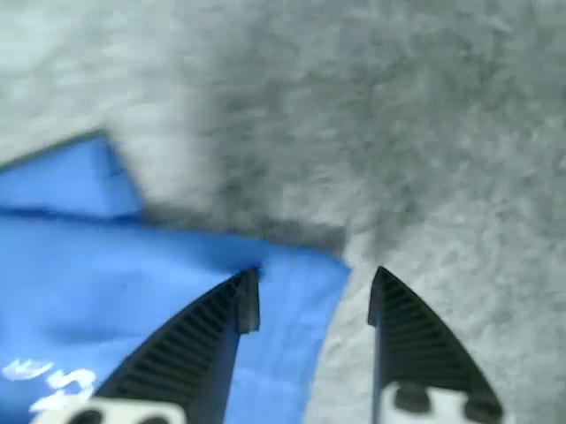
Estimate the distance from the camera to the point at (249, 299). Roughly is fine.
5 in.
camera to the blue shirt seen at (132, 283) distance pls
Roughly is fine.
5 in.
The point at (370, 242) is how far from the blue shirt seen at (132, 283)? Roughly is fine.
3 in.
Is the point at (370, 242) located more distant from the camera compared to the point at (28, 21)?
Yes.
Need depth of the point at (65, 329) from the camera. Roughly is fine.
5 in.
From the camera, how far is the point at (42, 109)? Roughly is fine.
4 in.
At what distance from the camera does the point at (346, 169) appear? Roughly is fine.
5 in.
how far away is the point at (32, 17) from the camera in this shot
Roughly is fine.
4 in.
